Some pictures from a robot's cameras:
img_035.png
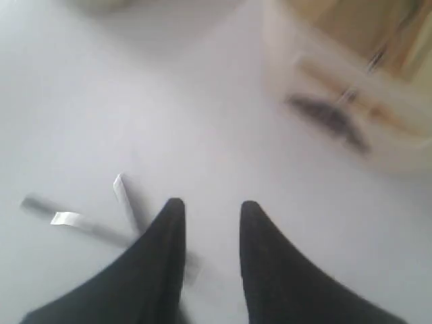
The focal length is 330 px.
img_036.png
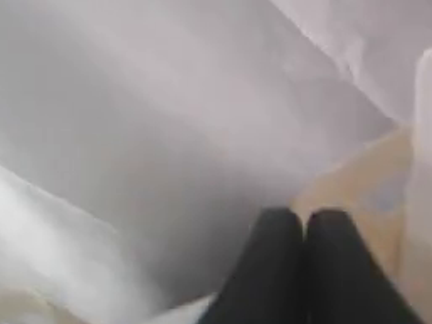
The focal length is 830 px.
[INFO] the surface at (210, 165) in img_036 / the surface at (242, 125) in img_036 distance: 4.2 cm.
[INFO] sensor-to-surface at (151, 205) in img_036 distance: 62.2 cm.
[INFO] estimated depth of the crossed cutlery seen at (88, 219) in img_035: 27.7 cm.
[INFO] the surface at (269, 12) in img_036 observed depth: 52.4 cm.
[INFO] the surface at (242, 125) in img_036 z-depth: 57.8 cm.
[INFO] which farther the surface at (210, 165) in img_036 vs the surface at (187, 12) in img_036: The surface at (210, 165) in img_036.
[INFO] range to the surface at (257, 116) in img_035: 28.8 cm.
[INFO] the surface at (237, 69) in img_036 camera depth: 54.9 cm.
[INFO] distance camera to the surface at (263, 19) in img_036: 52.7 cm.
